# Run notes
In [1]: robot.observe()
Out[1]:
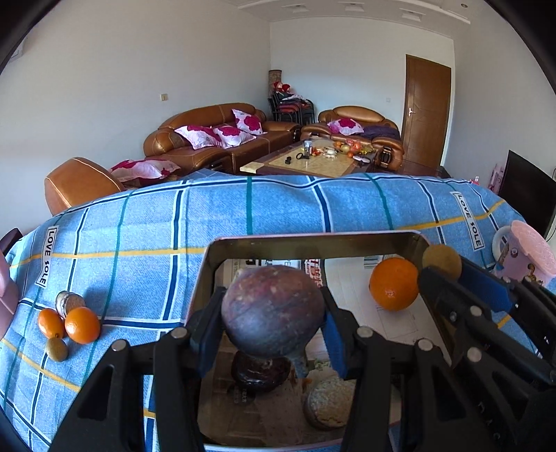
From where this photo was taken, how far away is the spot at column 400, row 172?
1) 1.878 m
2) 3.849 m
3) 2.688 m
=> 3) 2.688 m
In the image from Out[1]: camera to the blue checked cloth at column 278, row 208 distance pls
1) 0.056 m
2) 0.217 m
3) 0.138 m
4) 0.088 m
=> 2) 0.217 m
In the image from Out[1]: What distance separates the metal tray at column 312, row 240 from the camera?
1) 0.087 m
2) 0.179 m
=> 2) 0.179 m
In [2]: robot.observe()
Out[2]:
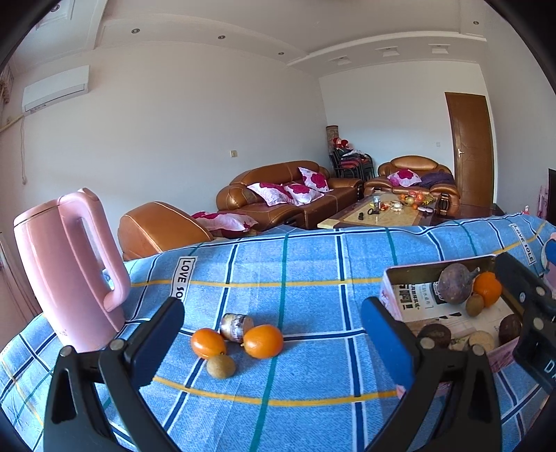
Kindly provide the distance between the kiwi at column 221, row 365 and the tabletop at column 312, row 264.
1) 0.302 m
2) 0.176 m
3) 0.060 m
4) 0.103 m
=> 2) 0.176 m
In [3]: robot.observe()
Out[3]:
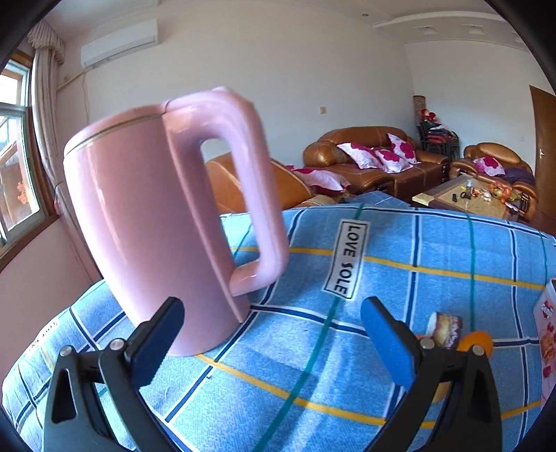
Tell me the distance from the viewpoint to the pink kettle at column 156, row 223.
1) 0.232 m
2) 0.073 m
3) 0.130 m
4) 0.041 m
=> 3) 0.130 m
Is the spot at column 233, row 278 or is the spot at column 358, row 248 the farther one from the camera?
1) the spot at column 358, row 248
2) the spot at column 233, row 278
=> 1) the spot at column 358, row 248
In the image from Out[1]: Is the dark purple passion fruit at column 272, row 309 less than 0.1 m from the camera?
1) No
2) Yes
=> 2) Yes
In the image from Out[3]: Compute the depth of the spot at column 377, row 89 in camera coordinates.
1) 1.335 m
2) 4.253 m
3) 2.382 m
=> 3) 2.382 m
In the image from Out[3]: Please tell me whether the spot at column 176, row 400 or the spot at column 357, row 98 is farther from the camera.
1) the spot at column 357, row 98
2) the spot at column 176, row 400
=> 1) the spot at column 357, row 98
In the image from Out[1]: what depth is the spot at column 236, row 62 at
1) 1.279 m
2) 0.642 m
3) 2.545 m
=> 3) 2.545 m
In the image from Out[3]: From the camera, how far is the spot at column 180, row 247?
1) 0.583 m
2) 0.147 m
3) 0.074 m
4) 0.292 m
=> 2) 0.147 m
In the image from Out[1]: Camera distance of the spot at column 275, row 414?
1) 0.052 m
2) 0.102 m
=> 2) 0.102 m
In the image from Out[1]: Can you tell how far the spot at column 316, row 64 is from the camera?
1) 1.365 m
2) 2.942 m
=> 2) 2.942 m
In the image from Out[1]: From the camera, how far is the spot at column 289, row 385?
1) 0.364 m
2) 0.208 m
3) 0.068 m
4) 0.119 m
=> 4) 0.119 m
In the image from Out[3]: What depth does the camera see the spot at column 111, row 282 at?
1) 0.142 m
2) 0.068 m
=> 1) 0.142 m
